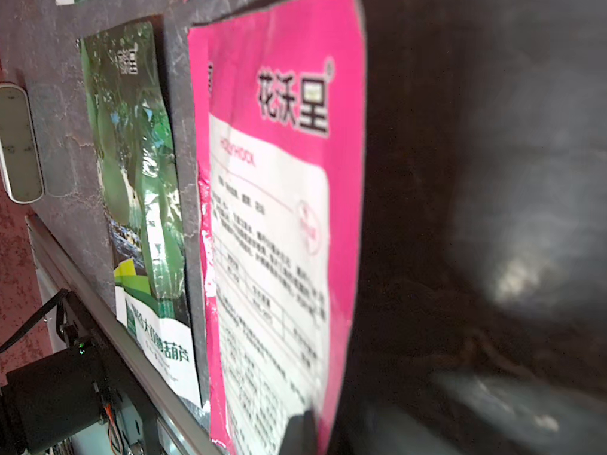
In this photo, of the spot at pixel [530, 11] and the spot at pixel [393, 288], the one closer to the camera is the spot at pixel [530, 11].
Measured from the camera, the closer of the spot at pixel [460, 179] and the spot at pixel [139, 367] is the spot at pixel [460, 179].
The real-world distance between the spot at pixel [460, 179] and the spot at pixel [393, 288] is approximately 32 mm.
